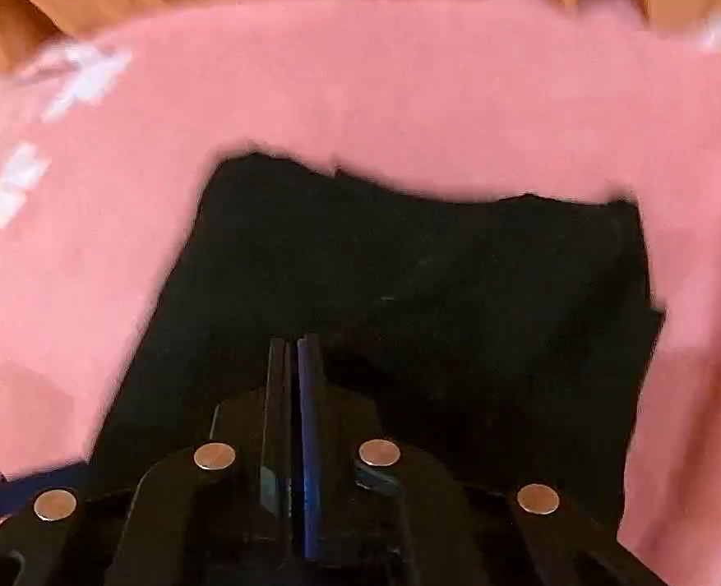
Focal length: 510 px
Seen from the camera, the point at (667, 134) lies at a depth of 24.3 centimetres.
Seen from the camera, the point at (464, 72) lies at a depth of 30.3 centimetres.
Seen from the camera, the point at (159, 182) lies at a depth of 31.1 centimetres.
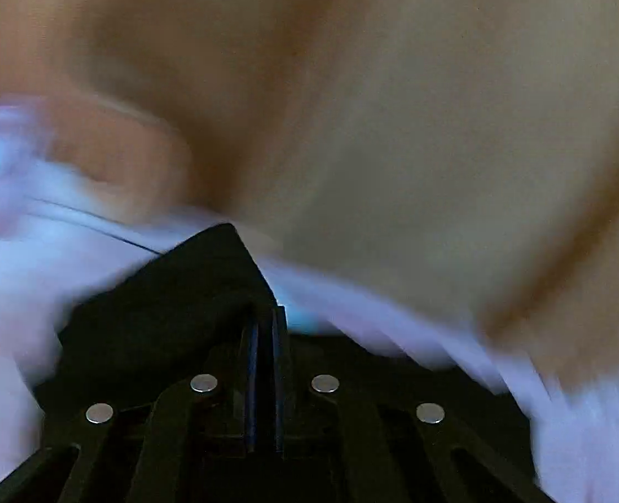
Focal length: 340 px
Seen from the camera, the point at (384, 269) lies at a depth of 33.4 centimetres.
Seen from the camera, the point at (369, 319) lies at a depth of 35.0 centimetres.
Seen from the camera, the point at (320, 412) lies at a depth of 7.5 centimetres.
